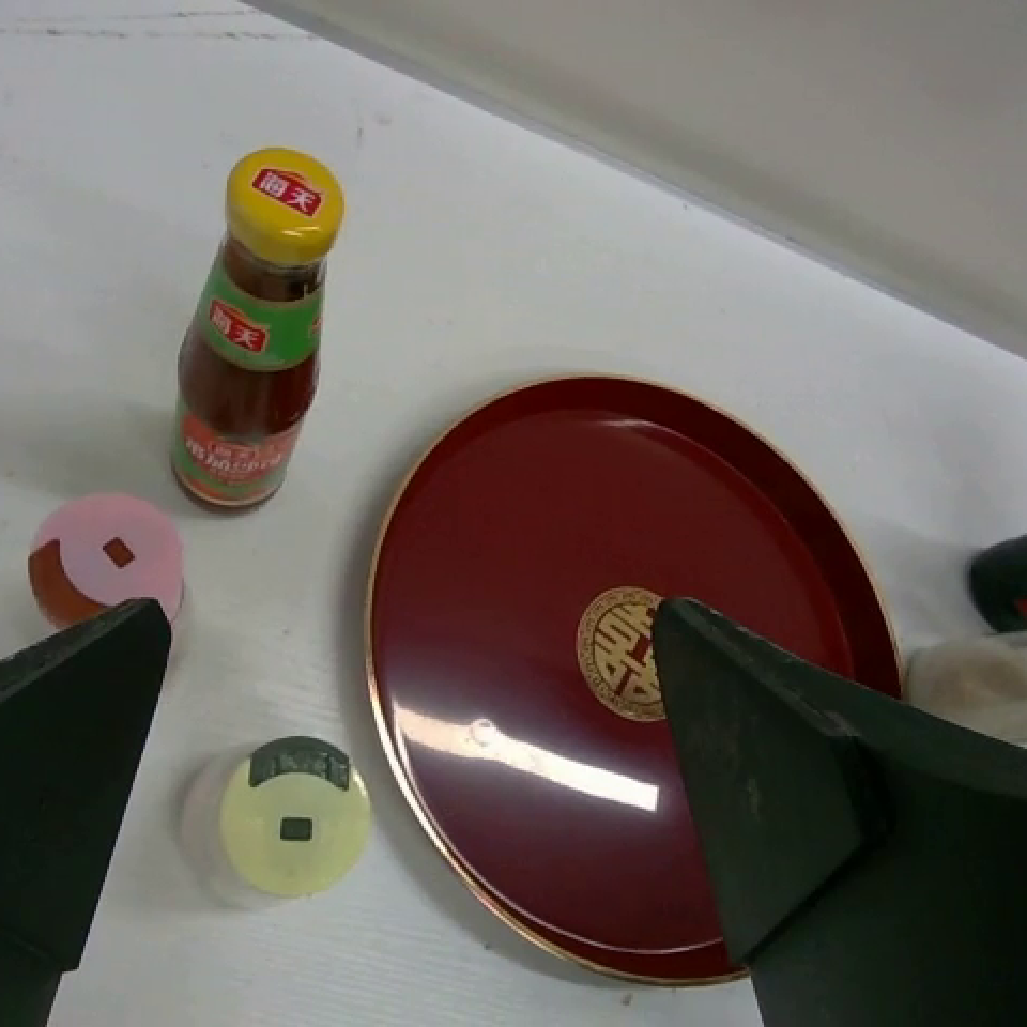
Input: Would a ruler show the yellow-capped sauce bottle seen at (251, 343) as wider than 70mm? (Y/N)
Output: N.
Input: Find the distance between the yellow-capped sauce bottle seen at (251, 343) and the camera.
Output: 10.6in.
